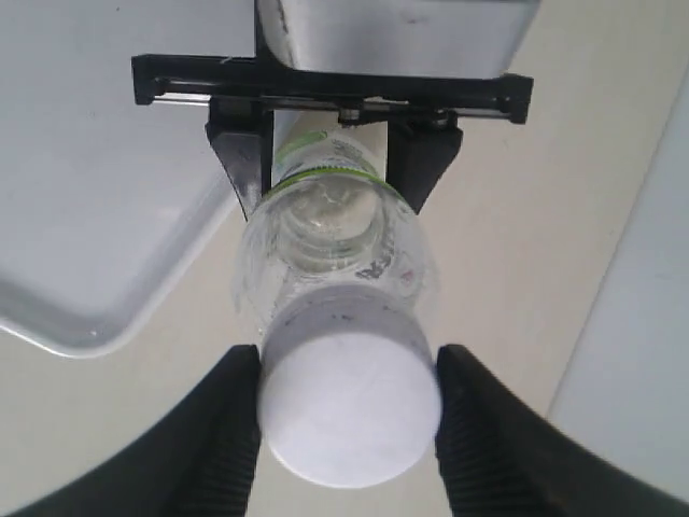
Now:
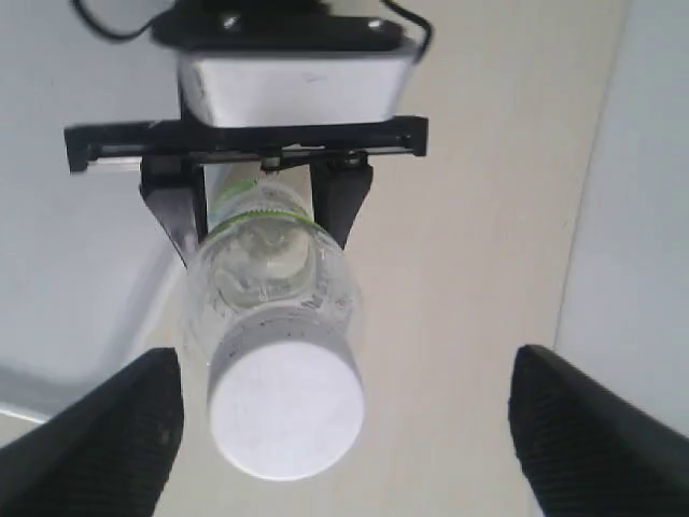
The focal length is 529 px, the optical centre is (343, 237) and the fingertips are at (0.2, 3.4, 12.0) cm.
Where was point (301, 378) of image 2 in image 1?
[370, 379]
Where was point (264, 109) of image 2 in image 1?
[351, 53]
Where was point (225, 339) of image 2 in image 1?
[287, 309]
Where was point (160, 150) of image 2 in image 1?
[231, 89]
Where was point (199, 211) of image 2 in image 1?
[266, 160]
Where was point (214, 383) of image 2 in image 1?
[273, 362]
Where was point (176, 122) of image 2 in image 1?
[250, 60]
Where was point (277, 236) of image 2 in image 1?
[342, 195]
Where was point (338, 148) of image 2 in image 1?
[426, 105]
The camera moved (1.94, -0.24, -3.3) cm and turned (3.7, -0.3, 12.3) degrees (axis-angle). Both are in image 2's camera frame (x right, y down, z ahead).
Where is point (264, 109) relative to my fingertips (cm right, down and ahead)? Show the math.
Same point in image 1: (351, 53)
Lens distortion: small
With the camera's turn undone = (351, 53) rotated by (-3.7, 0.3, -12.3) degrees = (319, 92)
Disparity in x = 319 − 264 = 55 px
Pixels from centre = 319 − 343 = -24 px
Depth = (focal length × move right − pixels from centre × move ahead) ÷ disparity = (529 × 1.94 − (-24) × (-3.3)) ÷ 55 = (1026.26 − 79.2) ÷ 55 = 947.06 ÷ 55 = 17.2 cm
Right of the camera = (x − centre x) × depth ÷ focal length = (264 − 343) × 17.2 ÷ 529 = -2.6 cm
Down from the camera = (y − centre y) × depth ÷ focal length = (109 − 237) × 17.2 ÷ 529 = -4.2 cm
From the fingertips = (right, down, depth) − fingertips = (-2.6, -4.2, 17.2) − (0.2, 3.4, 12.0) = (-2.8, -7.6, 5.2) cm
Would closing now pinch that exact spot? no
